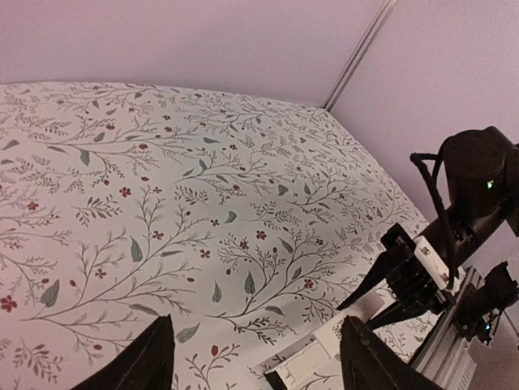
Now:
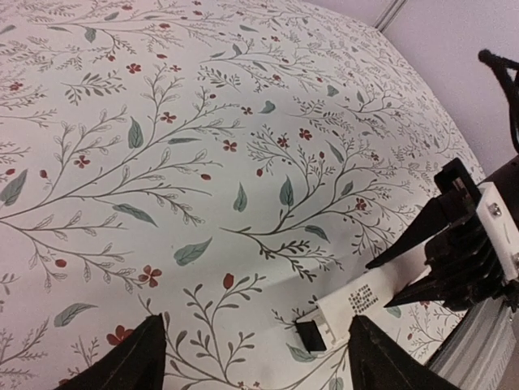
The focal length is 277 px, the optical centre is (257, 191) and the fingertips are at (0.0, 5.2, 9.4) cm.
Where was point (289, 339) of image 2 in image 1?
[261, 385]
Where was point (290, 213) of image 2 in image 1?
[253, 299]
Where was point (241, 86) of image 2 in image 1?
[208, 201]
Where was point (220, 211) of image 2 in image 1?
[203, 303]
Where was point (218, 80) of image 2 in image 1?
[191, 197]
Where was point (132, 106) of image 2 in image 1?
[130, 227]
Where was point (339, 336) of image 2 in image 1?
[297, 378]
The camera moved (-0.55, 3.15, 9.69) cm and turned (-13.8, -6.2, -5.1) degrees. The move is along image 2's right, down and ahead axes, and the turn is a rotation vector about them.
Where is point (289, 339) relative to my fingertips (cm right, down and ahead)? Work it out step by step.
Match in image 1: (261, 385)
Lens distortion: too large to triangulate
Depth ≈ 18.0 cm
Right of the camera ≈ 2.3 cm
Down from the camera ≈ 10.7 cm
Offset = (right, down, depth) - fingertips = (2.3, 10.7, 18.0) - (0.0, 5.2, 9.4) = (2.3, 5.5, 8.6) cm
Between the fingers? no
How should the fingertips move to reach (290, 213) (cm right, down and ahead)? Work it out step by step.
Match in image 1: (253, 299)
Lens distortion: too large to triangulate
Depth ≈ 23.5 cm
Right of the camera = (x - centre x) · depth / focal length = (290 - 257) · 23.5 / 277 = 2.8 cm
Down from the camera = (y - centre y) · depth / focal length = (213 - 191) · 23.5 / 277 = 1.9 cm
Offset = (right, down, depth) - fingertips = (2.8, 1.9, 23.5) - (0.0, 5.2, 9.4) = (2.8, -3.3, 14.1) cm
Between the fingers? no
